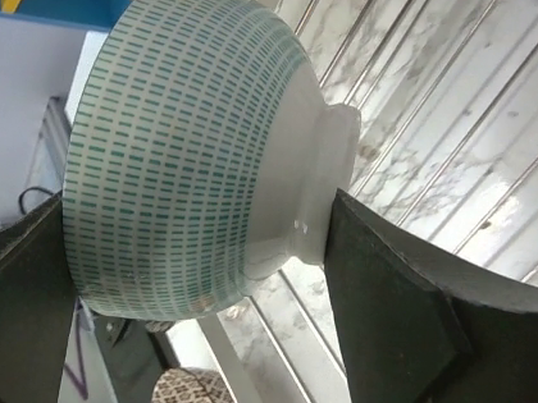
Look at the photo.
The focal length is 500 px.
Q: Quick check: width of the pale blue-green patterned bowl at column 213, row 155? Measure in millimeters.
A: 69
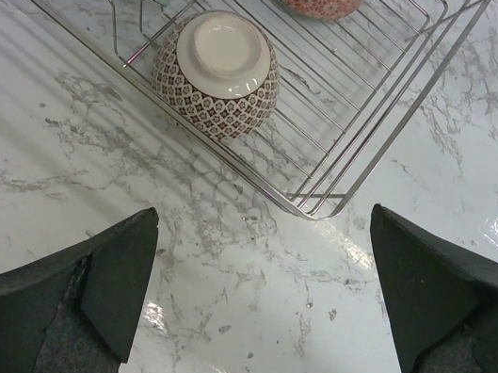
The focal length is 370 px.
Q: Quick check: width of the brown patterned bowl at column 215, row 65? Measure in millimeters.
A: 104
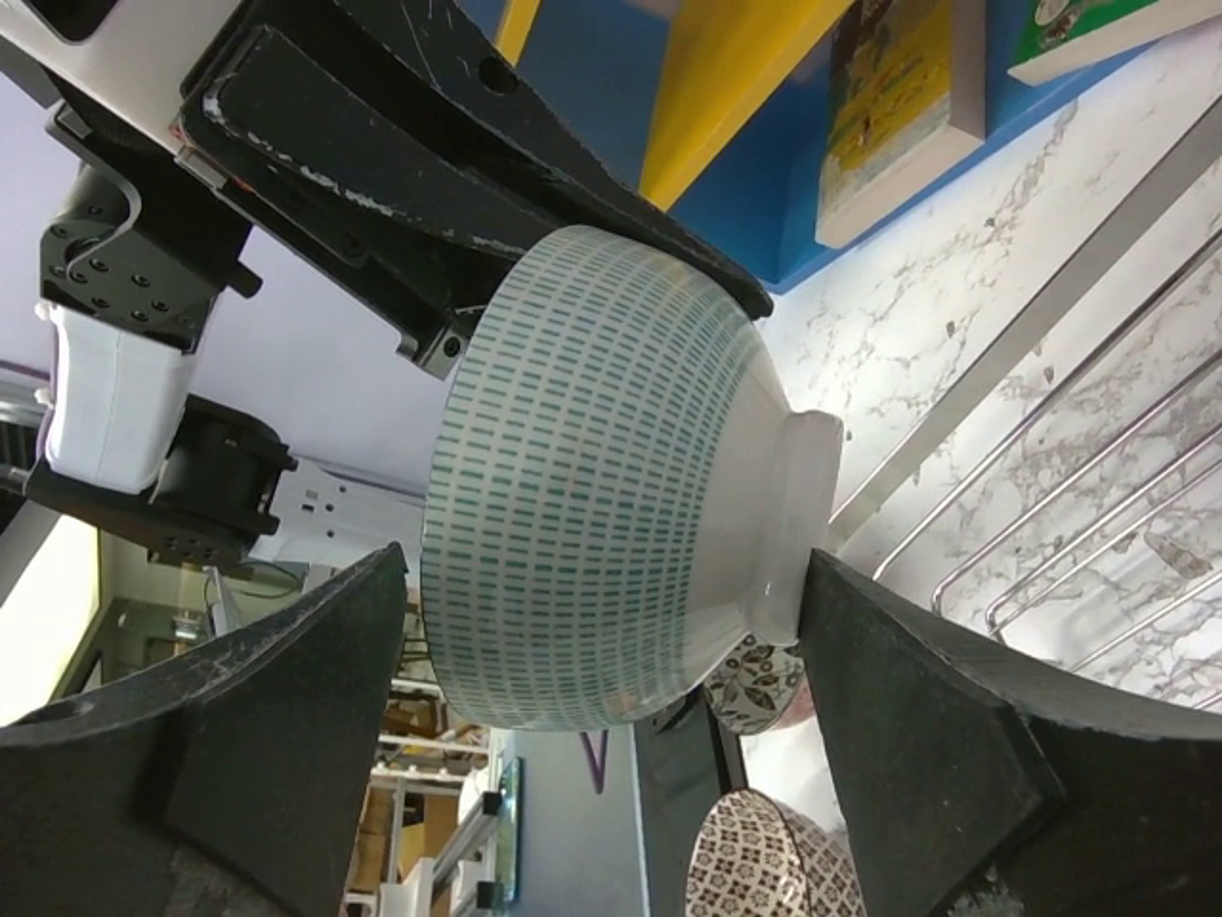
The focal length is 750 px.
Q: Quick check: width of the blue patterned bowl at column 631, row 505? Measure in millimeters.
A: 68
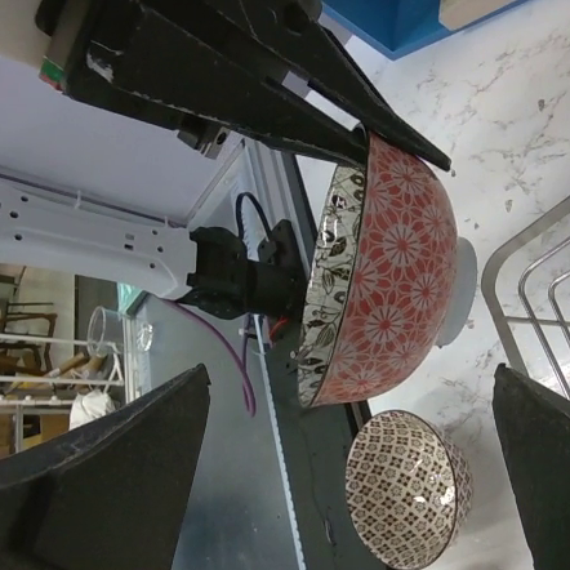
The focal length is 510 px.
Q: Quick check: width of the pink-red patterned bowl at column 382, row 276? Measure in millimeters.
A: 51
